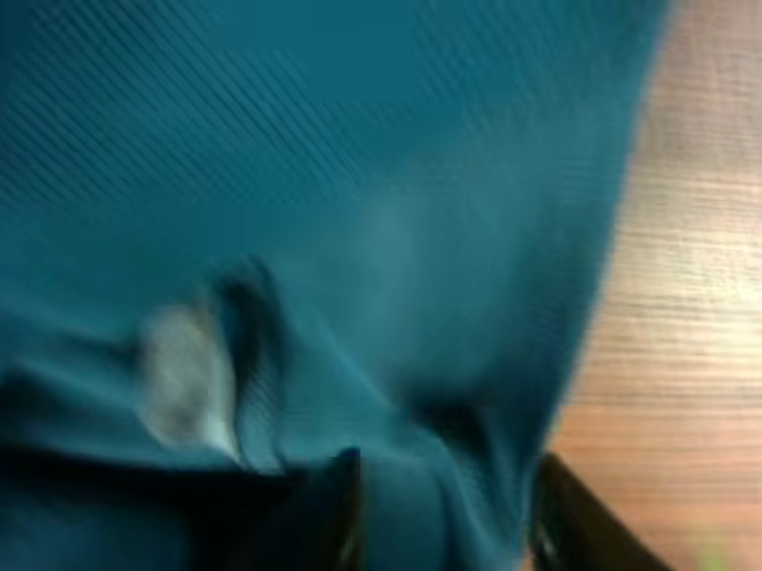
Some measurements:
[INFO] the blue cloth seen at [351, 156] from gripper fingertips (centimetres): 7
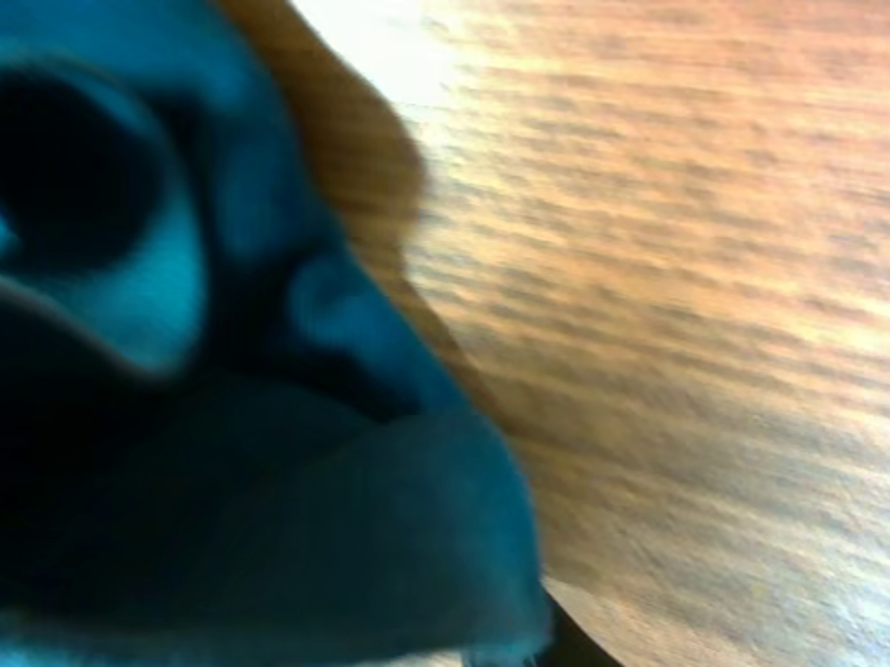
[INFO] the blue cloth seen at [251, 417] from gripper fingertips (centimetres): 3
